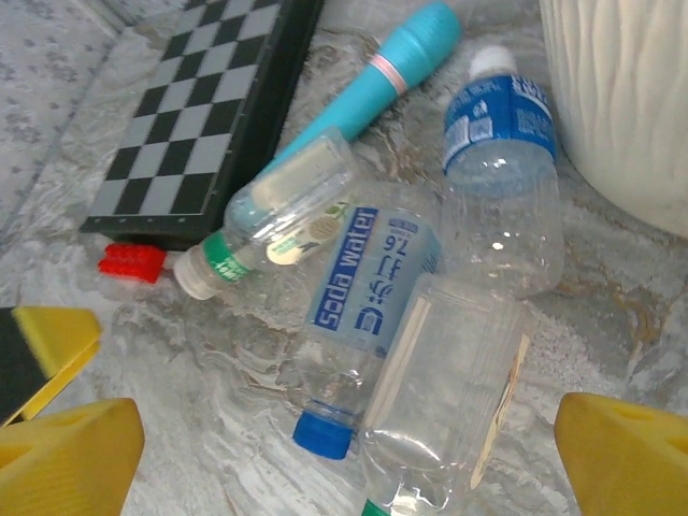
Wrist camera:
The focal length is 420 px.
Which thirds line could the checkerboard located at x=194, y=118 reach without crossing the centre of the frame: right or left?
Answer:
left
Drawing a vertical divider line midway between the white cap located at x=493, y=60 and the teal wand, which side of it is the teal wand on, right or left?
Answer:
left
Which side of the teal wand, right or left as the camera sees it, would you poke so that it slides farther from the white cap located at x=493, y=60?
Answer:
right
